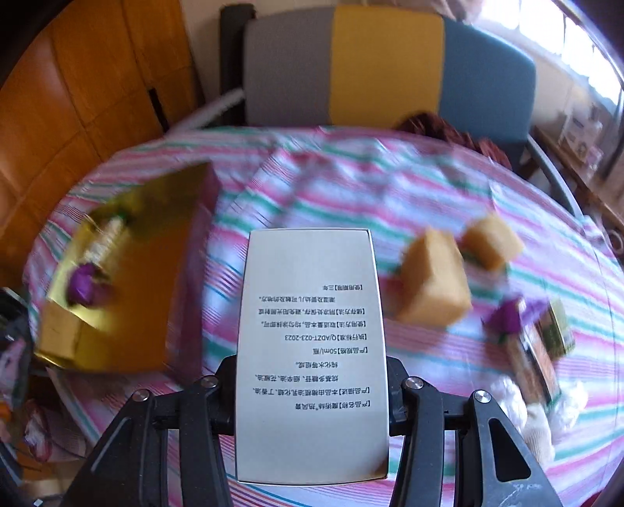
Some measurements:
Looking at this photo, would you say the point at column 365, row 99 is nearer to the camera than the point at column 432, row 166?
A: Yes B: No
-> B
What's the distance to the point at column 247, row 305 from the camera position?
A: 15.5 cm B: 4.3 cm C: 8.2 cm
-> C
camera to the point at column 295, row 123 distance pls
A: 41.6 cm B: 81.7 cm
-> B
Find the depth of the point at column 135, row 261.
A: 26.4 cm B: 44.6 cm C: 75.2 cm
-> A
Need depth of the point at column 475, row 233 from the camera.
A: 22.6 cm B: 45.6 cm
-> A
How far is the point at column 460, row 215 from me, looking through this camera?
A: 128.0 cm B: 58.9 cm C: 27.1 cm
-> C
